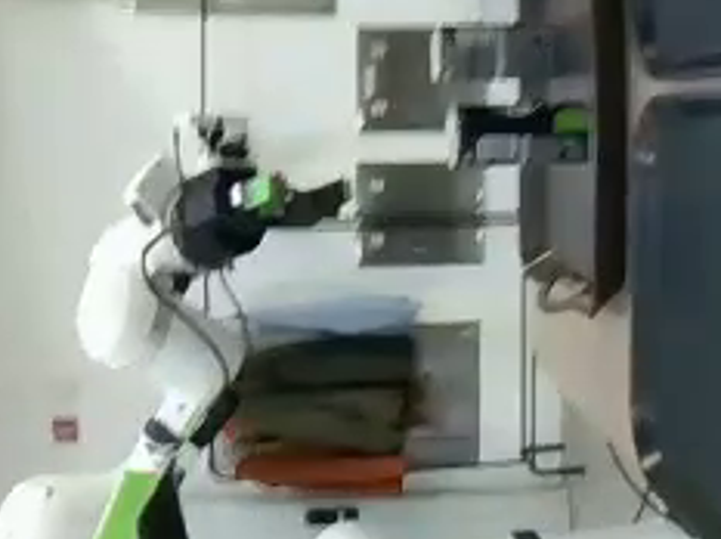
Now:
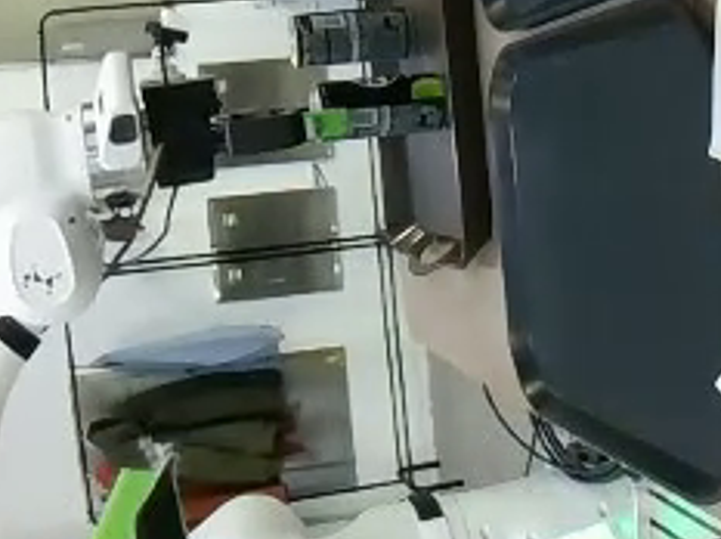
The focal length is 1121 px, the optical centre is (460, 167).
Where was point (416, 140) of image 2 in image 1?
[555, 172]
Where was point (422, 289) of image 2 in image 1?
[550, 325]
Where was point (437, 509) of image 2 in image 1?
out of view
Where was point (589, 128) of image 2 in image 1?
out of view
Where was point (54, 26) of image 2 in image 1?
out of view
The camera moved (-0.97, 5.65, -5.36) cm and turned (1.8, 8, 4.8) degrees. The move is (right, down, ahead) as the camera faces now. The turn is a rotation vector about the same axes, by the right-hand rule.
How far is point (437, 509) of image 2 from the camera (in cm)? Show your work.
Same point in image 1: out of view, so can't triangulate
Estimated depth ~ 107.4 cm
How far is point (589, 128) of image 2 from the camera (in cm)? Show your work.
Same point in image 1: out of view, so can't triangulate
Estimated depth ~ 68.5 cm
